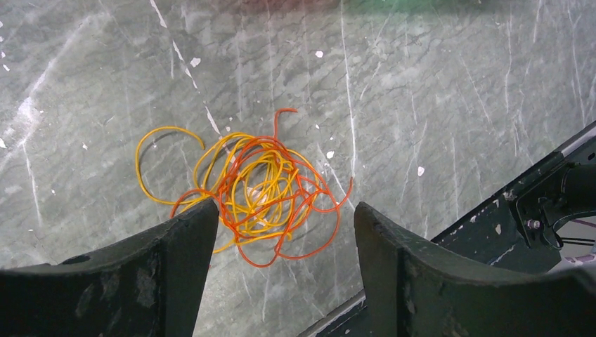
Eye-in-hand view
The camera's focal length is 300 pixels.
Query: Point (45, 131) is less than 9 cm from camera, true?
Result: No
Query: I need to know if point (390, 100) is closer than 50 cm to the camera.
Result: Yes
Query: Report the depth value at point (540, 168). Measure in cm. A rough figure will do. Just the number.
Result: 38
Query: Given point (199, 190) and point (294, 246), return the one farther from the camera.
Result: point (294, 246)
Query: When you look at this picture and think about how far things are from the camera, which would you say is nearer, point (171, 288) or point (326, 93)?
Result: point (171, 288)
